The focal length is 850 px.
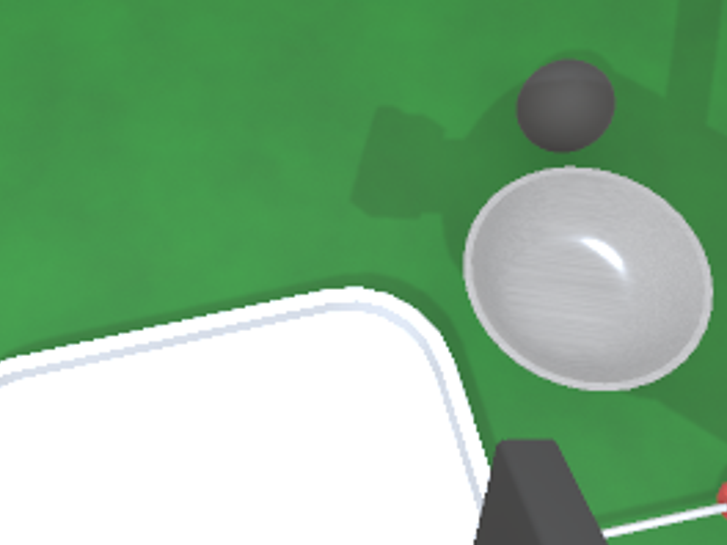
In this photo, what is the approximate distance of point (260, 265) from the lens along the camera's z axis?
37.3cm

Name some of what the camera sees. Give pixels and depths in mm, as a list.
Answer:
- bowl [587, 279]: 382 mm
- ball [565, 105]: 374 mm
- tray [221, 543]: 326 mm

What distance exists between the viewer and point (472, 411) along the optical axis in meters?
0.36

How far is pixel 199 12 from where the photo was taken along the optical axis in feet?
1.37

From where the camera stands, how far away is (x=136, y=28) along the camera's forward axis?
411 mm

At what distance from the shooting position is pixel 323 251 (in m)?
0.38

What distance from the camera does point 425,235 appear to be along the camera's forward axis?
1.266 feet

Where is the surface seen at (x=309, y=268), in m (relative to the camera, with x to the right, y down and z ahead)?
(-0.024, -0.002, 0.375)

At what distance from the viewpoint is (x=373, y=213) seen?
0.39 m

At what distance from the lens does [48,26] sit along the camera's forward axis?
0.41 meters
